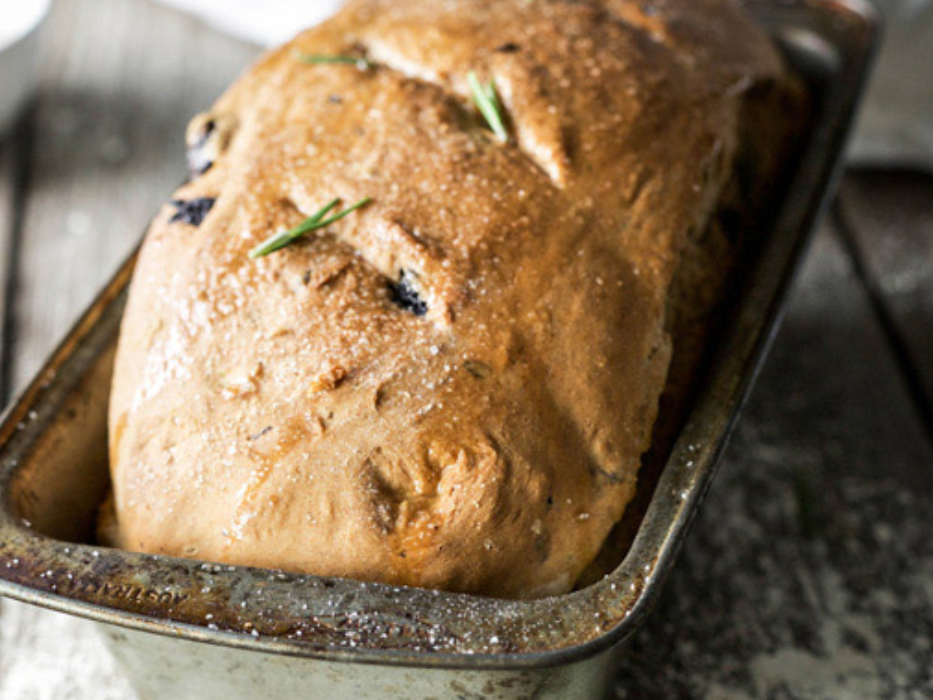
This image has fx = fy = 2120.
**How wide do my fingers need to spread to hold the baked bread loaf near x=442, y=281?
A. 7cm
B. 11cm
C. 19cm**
B.

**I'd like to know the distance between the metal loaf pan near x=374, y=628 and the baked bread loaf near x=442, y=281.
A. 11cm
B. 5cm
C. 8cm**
C.

